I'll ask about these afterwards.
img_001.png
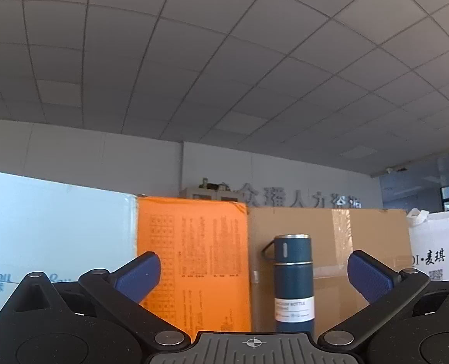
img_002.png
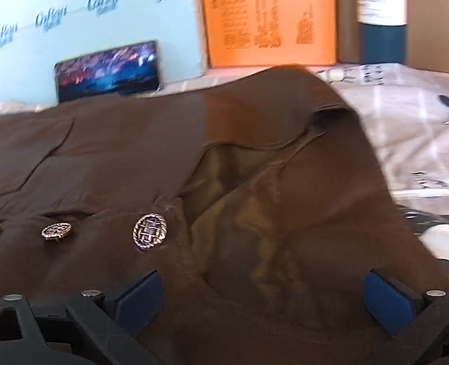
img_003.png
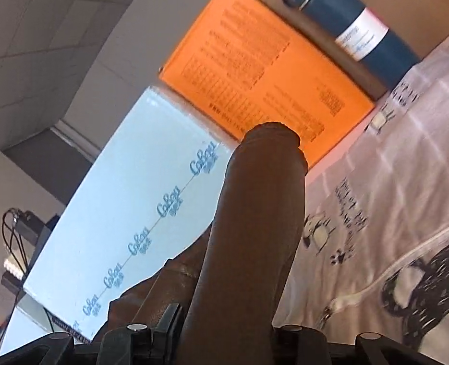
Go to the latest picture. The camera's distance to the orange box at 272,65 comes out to 51 centimetres.
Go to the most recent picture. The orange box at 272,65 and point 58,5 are 291 centimetres apart.
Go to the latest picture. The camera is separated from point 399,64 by 40 centimetres.
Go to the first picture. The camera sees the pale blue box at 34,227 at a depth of 31 centimetres.
